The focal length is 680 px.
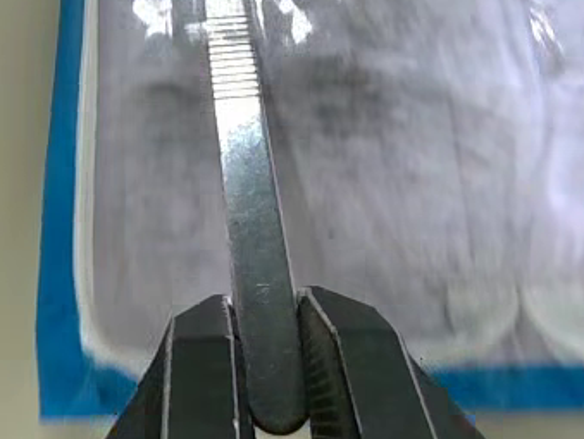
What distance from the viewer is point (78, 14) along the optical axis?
0.145m

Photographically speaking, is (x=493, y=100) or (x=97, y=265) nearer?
(x=97, y=265)

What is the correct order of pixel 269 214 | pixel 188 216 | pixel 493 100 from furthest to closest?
pixel 493 100, pixel 188 216, pixel 269 214

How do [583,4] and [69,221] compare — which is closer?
[69,221]

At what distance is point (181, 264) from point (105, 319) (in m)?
0.018

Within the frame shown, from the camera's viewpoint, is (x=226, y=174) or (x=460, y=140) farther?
(x=460, y=140)

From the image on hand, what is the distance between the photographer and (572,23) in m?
0.161

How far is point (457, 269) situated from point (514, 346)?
0.059ft

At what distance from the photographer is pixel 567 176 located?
14.7 centimetres

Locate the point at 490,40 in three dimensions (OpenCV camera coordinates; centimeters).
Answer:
(4.3, -3.9, 15.8)

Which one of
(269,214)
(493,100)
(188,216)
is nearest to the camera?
(269,214)

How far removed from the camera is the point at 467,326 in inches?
5.20

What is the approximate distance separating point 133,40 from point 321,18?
0.136 ft

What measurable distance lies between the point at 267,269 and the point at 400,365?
33mm

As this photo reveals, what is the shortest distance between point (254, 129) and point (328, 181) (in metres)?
0.025

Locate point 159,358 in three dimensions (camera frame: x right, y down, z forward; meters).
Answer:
(-0.015, 0.016, 0.076)

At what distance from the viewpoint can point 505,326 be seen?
0.438 feet

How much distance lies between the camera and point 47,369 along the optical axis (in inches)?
4.62

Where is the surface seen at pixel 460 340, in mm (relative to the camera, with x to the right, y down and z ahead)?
(32, 23, 131)

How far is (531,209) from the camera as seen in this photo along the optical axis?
0.470ft

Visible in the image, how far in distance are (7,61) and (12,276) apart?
0.160ft

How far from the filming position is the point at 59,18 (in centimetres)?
14.7

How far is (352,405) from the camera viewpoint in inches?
2.70
